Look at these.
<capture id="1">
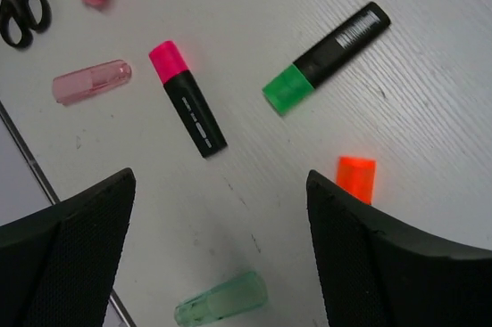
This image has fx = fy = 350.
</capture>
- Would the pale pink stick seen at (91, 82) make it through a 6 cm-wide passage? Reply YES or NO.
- YES
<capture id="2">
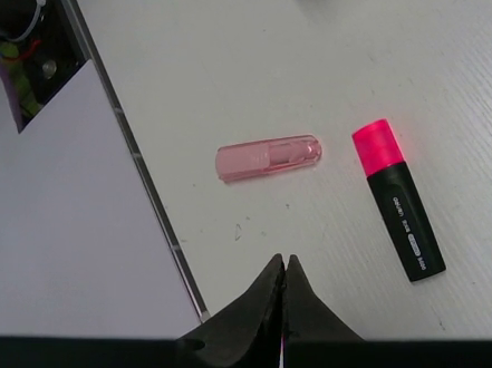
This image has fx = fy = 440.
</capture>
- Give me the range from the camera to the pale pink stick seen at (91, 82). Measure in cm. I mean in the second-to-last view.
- 32.7 cm
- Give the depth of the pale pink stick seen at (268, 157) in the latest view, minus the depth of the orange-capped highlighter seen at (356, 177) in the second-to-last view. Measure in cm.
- 7.0 cm
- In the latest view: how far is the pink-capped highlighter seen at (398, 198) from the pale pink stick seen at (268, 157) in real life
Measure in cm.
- 10.3 cm
